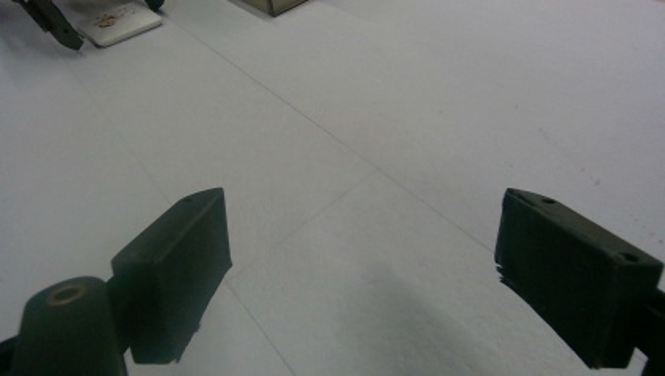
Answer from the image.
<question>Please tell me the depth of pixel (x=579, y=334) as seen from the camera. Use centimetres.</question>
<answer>7.1 centimetres.</answer>
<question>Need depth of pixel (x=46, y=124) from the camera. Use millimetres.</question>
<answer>219 millimetres.</answer>
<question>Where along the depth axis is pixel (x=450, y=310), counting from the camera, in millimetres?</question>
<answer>134 millimetres.</answer>
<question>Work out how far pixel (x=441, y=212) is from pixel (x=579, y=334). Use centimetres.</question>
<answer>9.4 centimetres.</answer>
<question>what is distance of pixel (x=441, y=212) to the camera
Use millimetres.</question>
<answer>163 millimetres.</answer>
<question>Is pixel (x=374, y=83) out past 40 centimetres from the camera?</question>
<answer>No.</answer>
